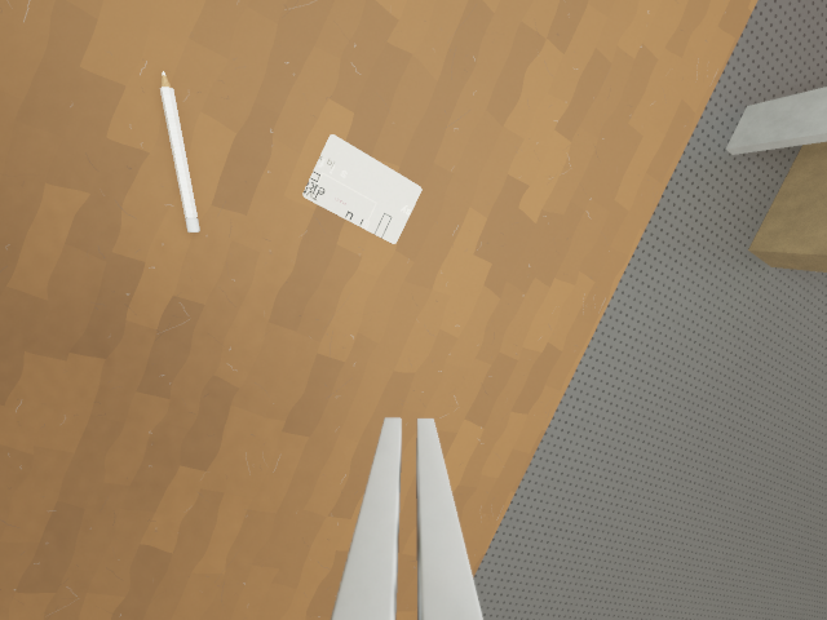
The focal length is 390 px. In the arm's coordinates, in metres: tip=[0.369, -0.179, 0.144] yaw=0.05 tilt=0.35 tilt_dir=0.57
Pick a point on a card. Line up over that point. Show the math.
Card: at (362, 190)
Going straight down, the gripper lands at: (323, 289)
Error right in the image ≈ 0.035 m
Error up in the image ≈ 0.081 m
Image right, in the arm's axes = (cos(yaw), sin(yaw)) = (cos(0.05), sin(0.05)) = (0.999, 0.050)
Image up, in the arm's axes = (-sin(yaw), cos(yaw)) = (-0.050, 0.999)
Move = error right × image right + error up × image up = 0.035 × (0.999, 0.050) + 0.081 × (-0.050, 0.999) = (0.031, 0.083) m
Goal = tip + move = (0.369, -0.179) + (0.031, 0.083) = (0.400, -0.096) m
Length of the move = √(0.031² + 0.083²) = 0.089 m
Lined up to begin with (within 0.02 m)? 0.089 ≥ 0.02, so no
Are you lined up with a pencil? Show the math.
Pencil: at (178, 155)
Going straight down, the gripper lands at: (323, 289)
Error right in the image ≈ -0.095 m
Error up in the image ≈ 0.101 m
Image right, in the arm's axes = (cos(yaw), sin(yaw)) = (cos(0.05), sin(0.05)) = (0.999, 0.050)
Image up, in the arm's axes = (-sin(yaw), cos(yaw)) = (-0.050, 0.999)
Move = error right × image right + error up × image up = -0.095 × (0.999, 0.050) + 0.101 × (-0.050, 0.999) = (-0.100, 0.096) m
Goal = tip + move = (0.369, -0.179) + (-0.100, 0.096) = (0.269, -0.083) m
Length of the move = √((-0.100)² + 0.096²) = 0.139 m
Lined up (within 0.02 m)? 0.139 ≥ 0.02, so no
